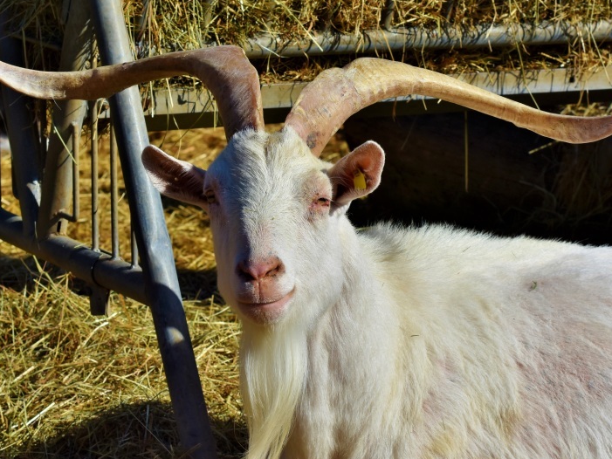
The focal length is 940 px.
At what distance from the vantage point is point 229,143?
3017mm

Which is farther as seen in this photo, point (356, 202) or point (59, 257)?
point (356, 202)

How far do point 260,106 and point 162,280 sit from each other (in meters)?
0.98

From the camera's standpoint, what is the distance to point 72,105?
4155 mm

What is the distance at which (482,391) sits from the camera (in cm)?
335

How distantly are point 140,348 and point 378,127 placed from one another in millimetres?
2529

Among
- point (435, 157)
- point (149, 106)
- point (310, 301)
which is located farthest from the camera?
point (435, 157)

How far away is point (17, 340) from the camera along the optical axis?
15.2ft

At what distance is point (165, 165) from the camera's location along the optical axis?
310 centimetres

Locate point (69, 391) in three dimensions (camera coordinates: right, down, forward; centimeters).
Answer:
(-109, 74, 432)

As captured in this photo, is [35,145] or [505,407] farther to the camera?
[35,145]

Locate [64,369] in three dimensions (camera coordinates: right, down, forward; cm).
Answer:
(-115, 67, 448)

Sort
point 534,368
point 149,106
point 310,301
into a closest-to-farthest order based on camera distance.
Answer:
point 310,301, point 534,368, point 149,106

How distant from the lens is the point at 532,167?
628 cm

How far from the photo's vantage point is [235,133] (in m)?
3.03

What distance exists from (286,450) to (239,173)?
0.99 meters

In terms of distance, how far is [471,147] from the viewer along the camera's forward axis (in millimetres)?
6299

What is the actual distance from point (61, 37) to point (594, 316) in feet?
8.41

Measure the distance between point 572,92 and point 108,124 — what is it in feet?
7.64

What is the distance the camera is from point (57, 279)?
5224 mm

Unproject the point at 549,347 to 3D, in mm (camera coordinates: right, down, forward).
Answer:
(897, 436, 3490)

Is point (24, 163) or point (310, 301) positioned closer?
point (310, 301)

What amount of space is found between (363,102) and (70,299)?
7.97 ft
